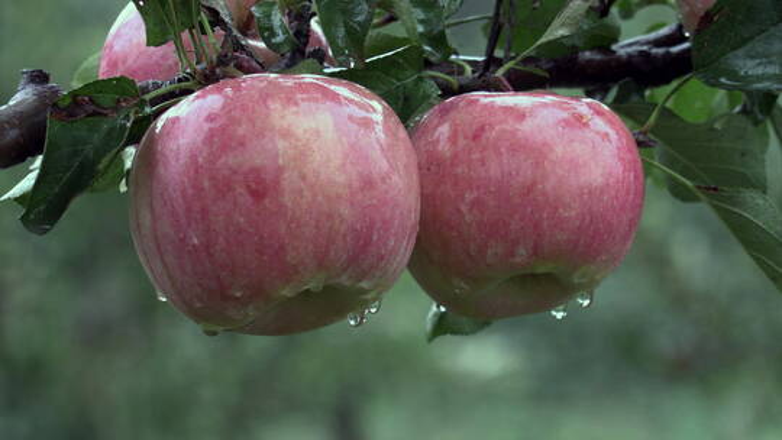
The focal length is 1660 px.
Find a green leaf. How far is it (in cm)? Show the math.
Position in the image: (80, 148)
Edges: (28, 229), (123, 77)
Size in pixels = √((123 - 28)² + (229 - 77)²) = 179 px
True size ≈ 5.2 cm
Distance from the camera = focal length · true size / size in pixels = 1660 · 5.2 / 179 = 48.2 cm
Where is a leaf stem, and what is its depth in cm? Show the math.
Position in the image: (171, 89)
Edges: (144, 96), (197, 83)
Size in pixels = √((197 - 144)² + (96 - 83)²) = 55 px
True size ≈ 1.7 cm
Distance from the camera = focal length · true size / size in pixels = 1660 · 1.7 / 55 = 51.3 cm
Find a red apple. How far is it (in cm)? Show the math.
Position in the image: (275, 201)
Edges: (131, 227), (417, 178)
Size in pixels = √((417 - 131)² + (227 - 178)²) = 290 px
True size ≈ 8.3 cm
Distance from the camera = focal length · true size / size in pixels = 1660 · 8.3 / 290 = 47.5 cm
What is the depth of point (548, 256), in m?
0.506
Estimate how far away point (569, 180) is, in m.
0.504
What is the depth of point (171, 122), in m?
0.477
